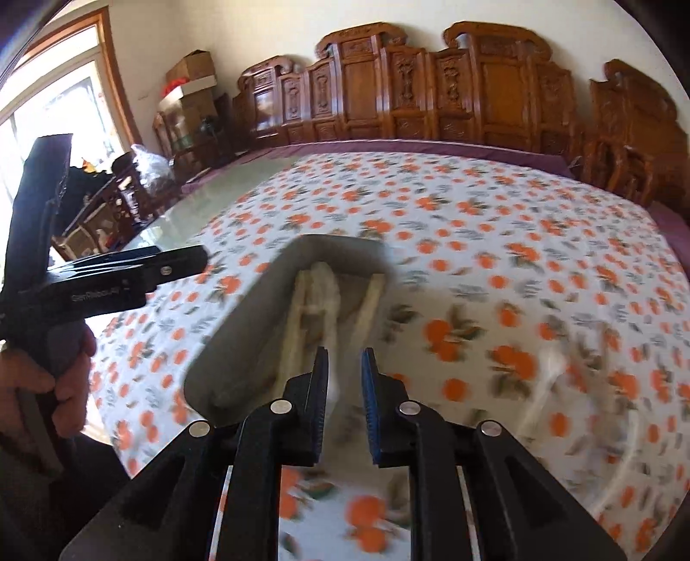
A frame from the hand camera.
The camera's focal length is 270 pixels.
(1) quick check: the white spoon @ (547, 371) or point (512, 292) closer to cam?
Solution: The white spoon @ (547, 371)
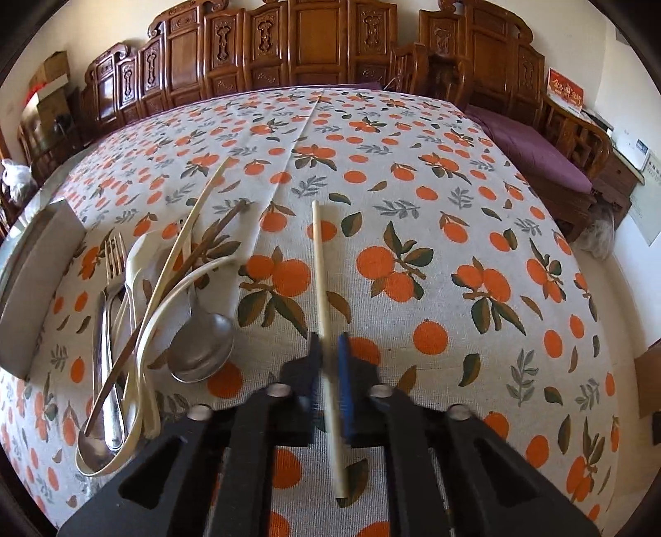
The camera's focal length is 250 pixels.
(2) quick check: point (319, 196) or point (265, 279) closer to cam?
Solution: Point (265, 279)
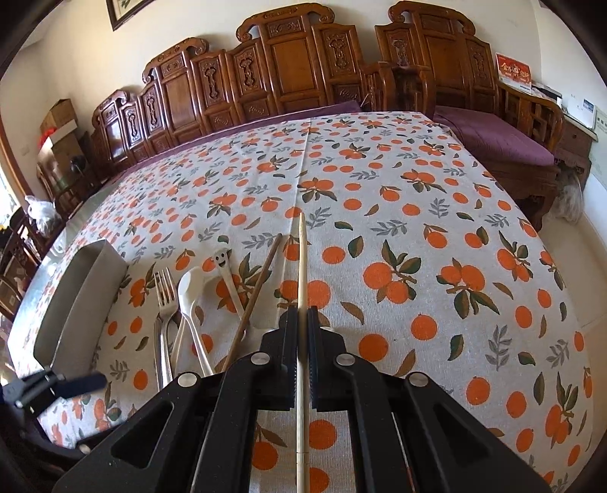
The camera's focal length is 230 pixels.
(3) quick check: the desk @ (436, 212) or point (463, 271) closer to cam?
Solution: Point (463, 271)
